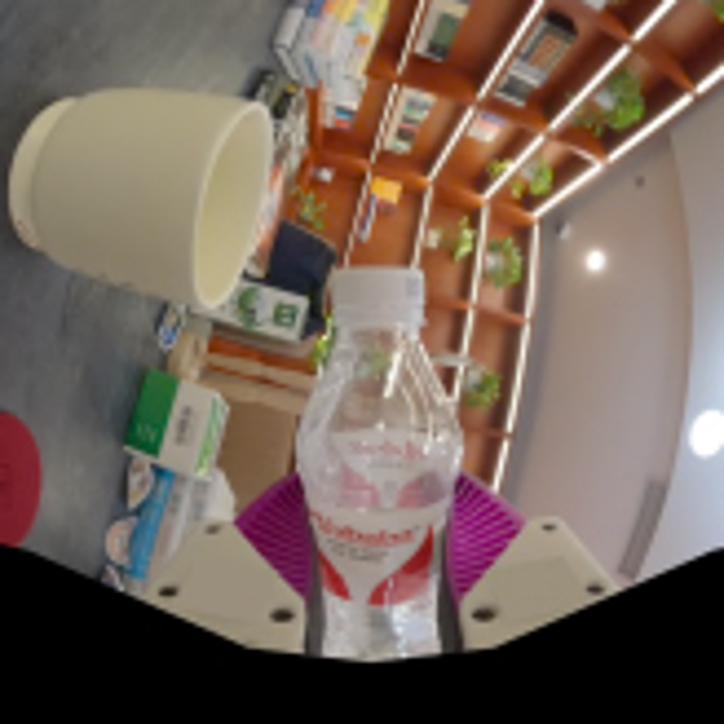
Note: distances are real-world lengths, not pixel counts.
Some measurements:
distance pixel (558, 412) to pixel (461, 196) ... 1.56 m.
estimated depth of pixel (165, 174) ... 0.10 m.
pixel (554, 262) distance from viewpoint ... 2.42 m.
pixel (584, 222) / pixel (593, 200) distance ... 0.17 m.
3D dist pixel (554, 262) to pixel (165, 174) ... 2.79 m.
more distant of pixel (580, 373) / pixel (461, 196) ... Pixel (461, 196).
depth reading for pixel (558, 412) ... 2.13 m.
